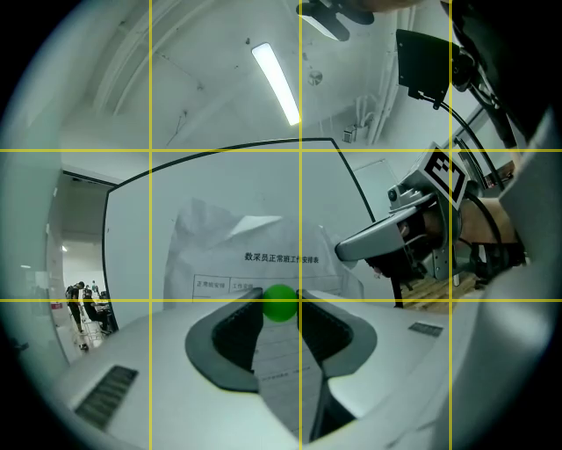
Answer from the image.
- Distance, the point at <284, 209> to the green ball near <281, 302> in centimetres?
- 36.8 cm
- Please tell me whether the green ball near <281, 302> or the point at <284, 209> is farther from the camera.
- The point at <284, 209>
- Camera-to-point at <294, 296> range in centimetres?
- 10.2 cm
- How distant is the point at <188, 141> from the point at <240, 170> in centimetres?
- 262.2 cm
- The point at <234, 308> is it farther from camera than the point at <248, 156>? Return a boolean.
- False
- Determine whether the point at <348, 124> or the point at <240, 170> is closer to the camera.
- The point at <240, 170>
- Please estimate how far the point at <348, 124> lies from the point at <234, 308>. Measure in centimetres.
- 367.9 cm
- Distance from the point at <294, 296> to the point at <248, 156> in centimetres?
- 52.5 cm
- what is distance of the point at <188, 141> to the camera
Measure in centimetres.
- 199.9 cm
